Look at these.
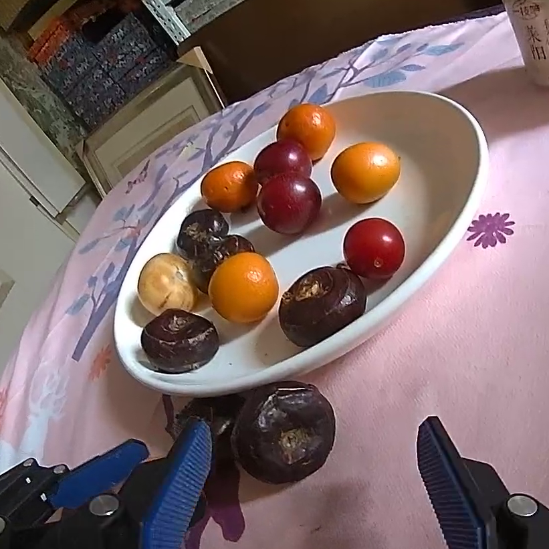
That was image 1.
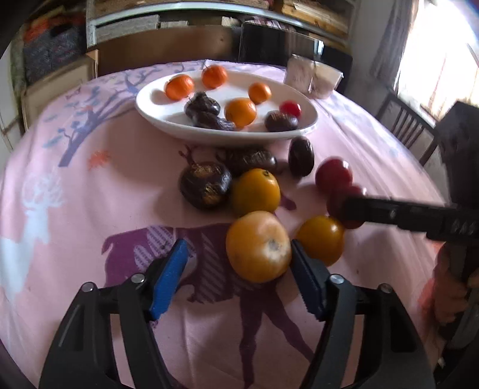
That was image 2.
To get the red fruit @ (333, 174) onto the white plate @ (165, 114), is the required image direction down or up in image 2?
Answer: up
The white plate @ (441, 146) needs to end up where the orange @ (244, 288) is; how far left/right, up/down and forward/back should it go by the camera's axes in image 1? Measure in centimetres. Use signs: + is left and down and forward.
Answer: [11.0, 8.7, -2.0]
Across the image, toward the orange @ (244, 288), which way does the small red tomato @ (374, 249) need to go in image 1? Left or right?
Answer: left
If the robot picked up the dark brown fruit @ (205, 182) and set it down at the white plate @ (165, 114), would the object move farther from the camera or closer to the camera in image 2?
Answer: farther
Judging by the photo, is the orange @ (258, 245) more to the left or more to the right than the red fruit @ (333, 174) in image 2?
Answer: left
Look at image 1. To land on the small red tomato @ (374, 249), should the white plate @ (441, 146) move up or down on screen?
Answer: down
